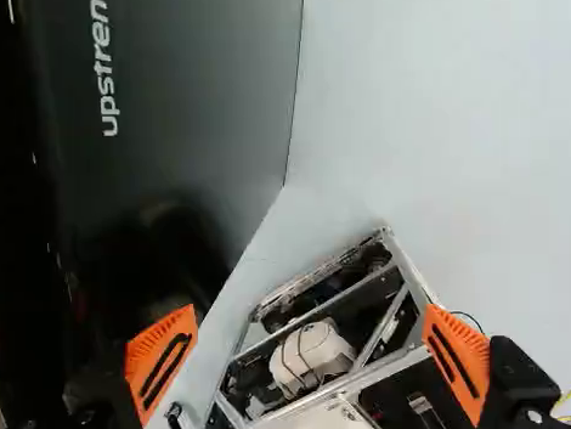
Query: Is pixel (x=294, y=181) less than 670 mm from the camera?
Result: No
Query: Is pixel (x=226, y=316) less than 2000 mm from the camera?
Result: Yes
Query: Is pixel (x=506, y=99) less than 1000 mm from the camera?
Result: Yes
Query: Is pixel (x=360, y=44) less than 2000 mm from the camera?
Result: Yes
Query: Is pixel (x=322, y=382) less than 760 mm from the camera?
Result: Yes
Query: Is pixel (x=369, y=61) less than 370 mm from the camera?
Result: No
